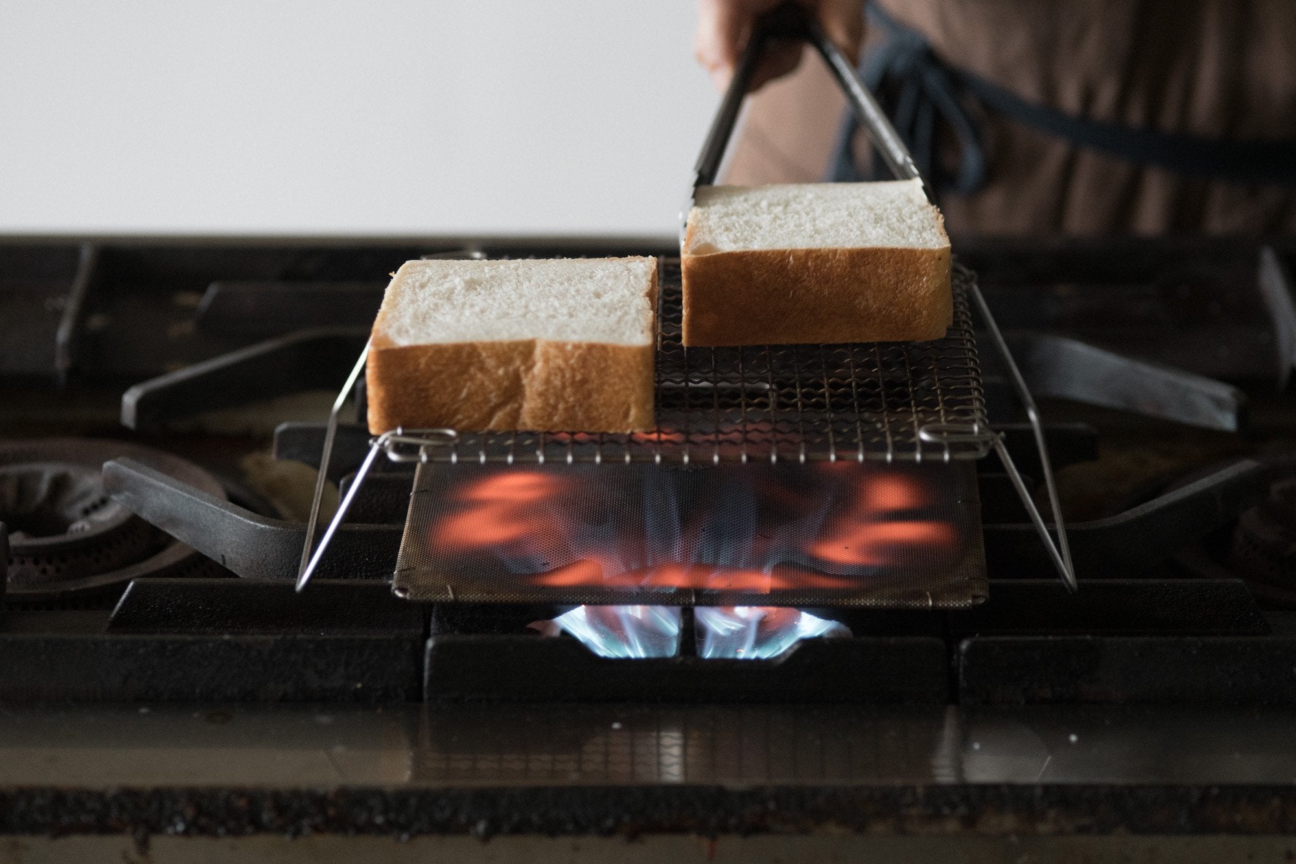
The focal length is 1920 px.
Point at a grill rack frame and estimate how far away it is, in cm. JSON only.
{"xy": [772, 403], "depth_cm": 74.9}
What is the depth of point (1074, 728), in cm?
72.8
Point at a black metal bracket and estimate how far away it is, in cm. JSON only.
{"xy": [246, 528], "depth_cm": 80.1}
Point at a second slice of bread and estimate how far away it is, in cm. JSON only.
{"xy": [516, 346], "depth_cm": 74.7}
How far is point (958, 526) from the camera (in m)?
0.793
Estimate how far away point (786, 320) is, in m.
0.797
